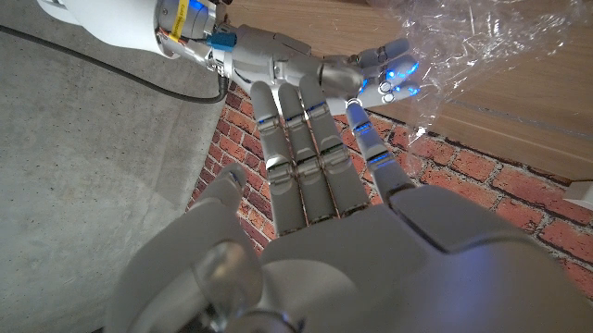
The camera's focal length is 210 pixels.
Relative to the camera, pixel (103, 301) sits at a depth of 112.1 cm.
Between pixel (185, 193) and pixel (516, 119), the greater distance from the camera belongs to pixel (185, 193).
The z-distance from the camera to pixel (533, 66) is 23.7 cm.
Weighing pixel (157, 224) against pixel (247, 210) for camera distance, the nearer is pixel (247, 210).
